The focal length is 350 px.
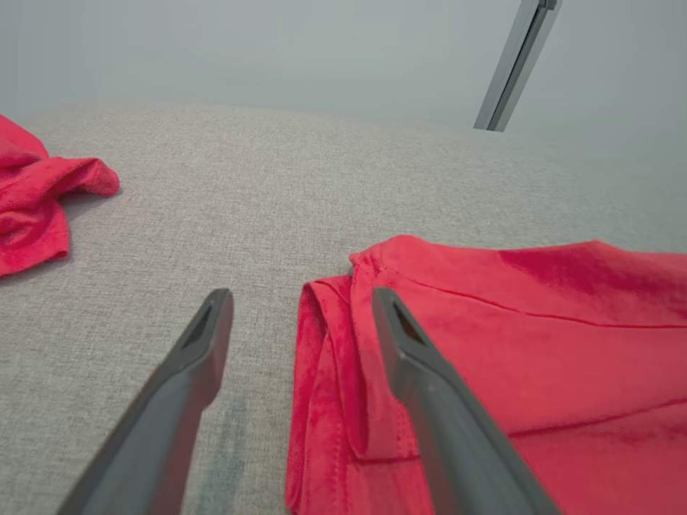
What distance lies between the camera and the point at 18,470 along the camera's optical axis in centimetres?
10.4

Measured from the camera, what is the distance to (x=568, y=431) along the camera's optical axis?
0.14 metres

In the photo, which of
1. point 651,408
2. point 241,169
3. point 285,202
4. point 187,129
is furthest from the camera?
point 187,129

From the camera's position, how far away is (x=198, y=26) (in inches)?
21.85

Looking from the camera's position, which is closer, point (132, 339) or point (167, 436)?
point (167, 436)

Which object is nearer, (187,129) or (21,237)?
(21,237)

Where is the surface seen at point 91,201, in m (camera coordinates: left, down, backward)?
(0.159, -0.036, -0.207)

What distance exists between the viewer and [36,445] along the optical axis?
0.11m

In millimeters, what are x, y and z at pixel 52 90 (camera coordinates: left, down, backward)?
(536, -312, -597)

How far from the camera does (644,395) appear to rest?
0.15 m

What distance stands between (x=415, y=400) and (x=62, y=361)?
5.66 inches

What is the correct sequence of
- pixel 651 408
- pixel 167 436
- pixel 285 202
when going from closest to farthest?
pixel 167 436
pixel 651 408
pixel 285 202

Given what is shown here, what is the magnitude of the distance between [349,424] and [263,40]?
628mm

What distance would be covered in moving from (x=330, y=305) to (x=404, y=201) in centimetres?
11.4

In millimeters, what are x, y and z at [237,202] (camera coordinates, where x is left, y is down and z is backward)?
(69, -35, -222)

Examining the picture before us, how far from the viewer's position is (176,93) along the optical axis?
2.013 feet

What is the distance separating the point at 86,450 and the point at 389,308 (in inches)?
4.70

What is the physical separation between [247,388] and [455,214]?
0.570 ft

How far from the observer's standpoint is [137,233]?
0.621 ft

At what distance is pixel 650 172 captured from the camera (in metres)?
0.36

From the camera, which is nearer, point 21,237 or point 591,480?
point 591,480

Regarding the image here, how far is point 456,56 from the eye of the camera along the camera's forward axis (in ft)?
2.03

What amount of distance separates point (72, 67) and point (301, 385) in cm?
74.4
